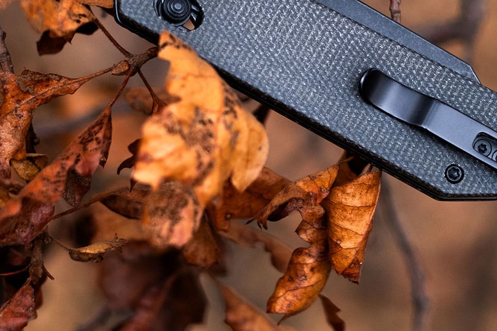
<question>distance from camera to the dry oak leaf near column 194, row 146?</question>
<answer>191 millimetres</answer>
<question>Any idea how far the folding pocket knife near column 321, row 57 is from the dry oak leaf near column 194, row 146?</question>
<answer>55 millimetres</answer>
